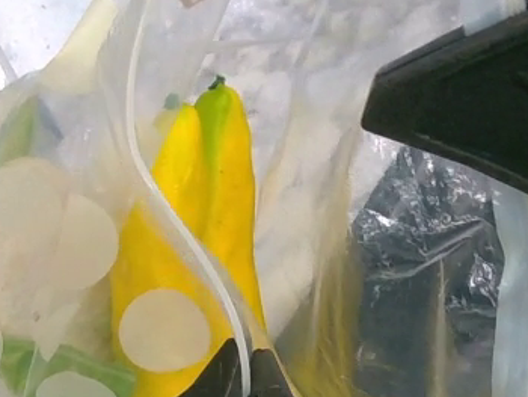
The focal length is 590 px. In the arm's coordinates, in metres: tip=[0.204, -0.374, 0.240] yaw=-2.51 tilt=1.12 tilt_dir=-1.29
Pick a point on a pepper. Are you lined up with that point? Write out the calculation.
Pepper: pixel (204, 160)
Going straight down, the gripper lands at: (193, 362)
Offset right in the picture ≈ 0.003 m
Offset up in the picture ≈ 0.062 m
Picture right, in the arm's axes = (cos(yaw), sin(yaw)) = (cos(-2.51), sin(-2.51)) = (-0.807, -0.590)
Picture up, in the arm's axes = (-sin(yaw), cos(yaw)) = (0.590, -0.807)
Move = offset right × picture right + offset up × picture up = 0.003 × (-0.807, -0.590) + 0.062 × (0.590, -0.807) = (0.034, -0.052) m
Target = tip + move = (0.204, -0.374) + (0.034, -0.052) = (0.238, -0.426) m
Length of the move = √(0.034² + (-0.052)²) = 0.062 m
Lined up (within 0.02 m)? 0.062 ≥ 0.02, so no
